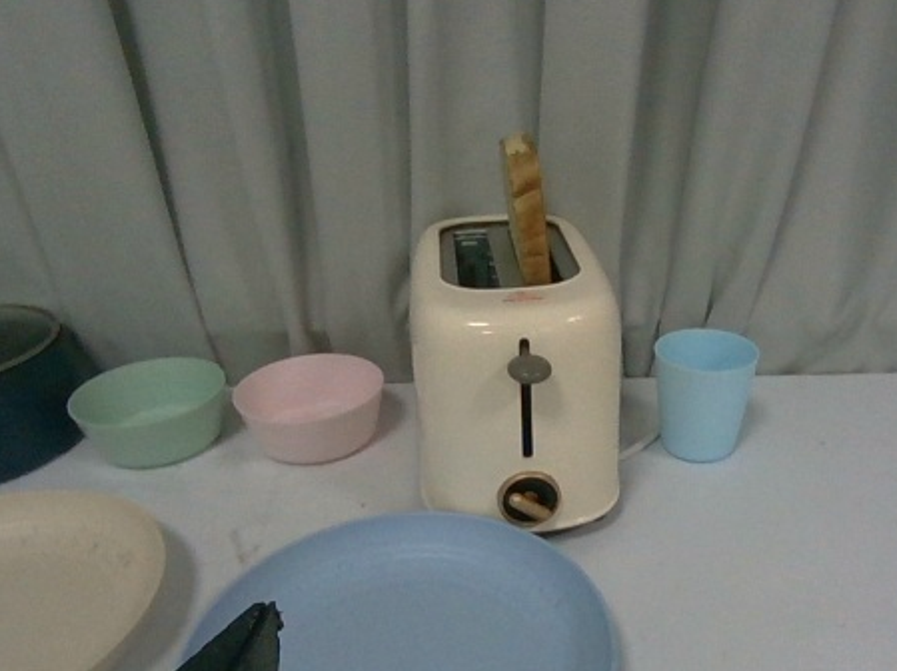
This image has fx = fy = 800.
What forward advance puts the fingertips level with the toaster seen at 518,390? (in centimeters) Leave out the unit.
34.1

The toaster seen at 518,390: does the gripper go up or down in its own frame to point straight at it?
down

